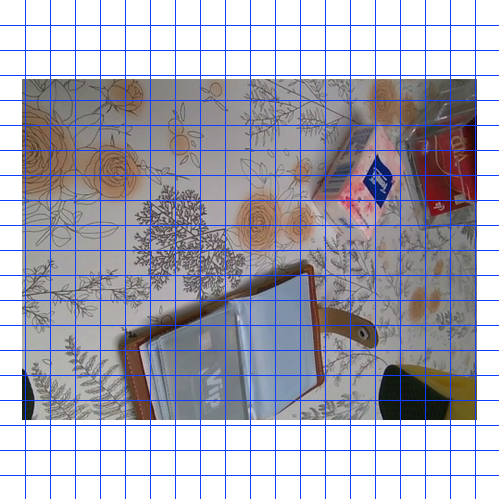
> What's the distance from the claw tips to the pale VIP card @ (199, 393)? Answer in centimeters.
13.6
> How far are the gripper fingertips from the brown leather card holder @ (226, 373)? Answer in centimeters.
14.3
